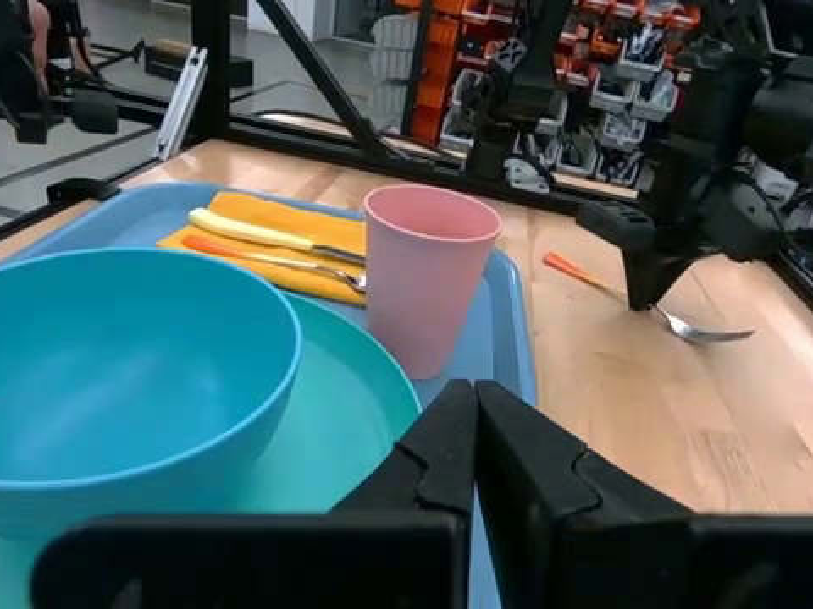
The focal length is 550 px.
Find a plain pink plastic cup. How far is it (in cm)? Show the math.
Position in the image: (431, 264)
Opposite edges: (367, 258), (471, 299)
Size in pixels = √((471 − 367)² + (299 − 258)²) = 112 px
True size ≈ 6.5 cm
Distance from the camera = focal length × true size ÷ size in pixels = 550 × 6.5 ÷ 112 = 31.9 cm
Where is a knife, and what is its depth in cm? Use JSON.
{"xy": [219, 225], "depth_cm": 45.2}
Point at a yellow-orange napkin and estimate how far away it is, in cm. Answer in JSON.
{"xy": [336, 230], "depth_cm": 49.0}
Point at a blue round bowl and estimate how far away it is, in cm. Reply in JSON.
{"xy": [83, 379], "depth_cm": 26.5}
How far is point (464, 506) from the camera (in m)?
0.06
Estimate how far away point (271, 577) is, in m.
0.04
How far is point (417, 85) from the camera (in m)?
2.47
